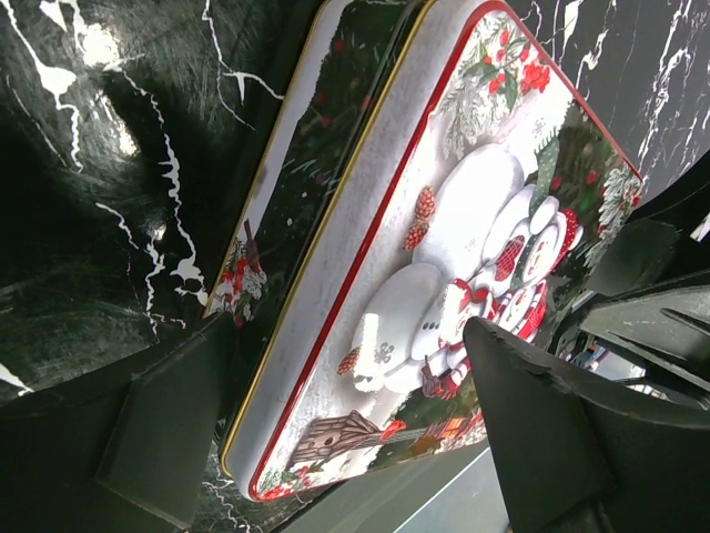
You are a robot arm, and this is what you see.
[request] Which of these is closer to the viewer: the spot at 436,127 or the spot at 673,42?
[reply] The spot at 436,127
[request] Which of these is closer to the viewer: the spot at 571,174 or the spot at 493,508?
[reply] The spot at 571,174
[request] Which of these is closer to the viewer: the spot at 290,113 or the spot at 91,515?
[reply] The spot at 91,515
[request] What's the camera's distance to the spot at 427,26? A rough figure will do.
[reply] 105 millimetres
